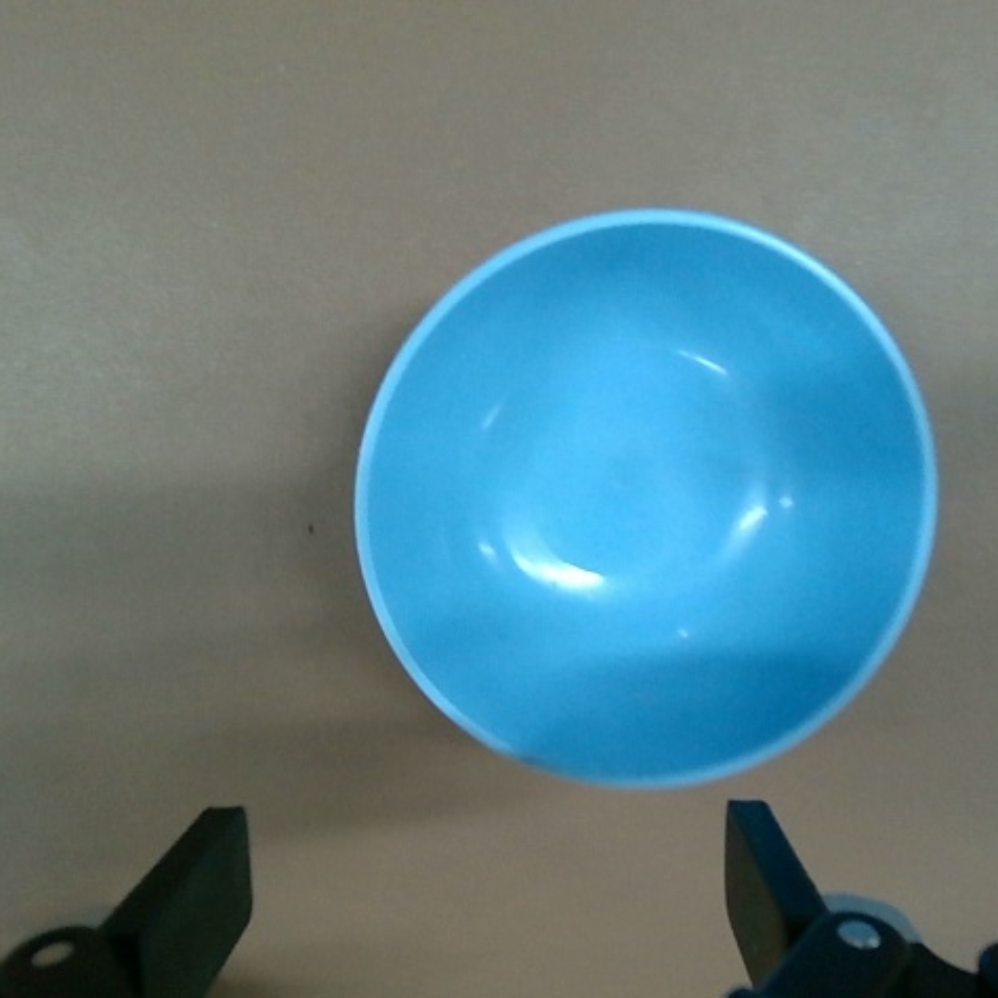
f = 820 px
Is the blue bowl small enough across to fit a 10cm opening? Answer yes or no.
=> no
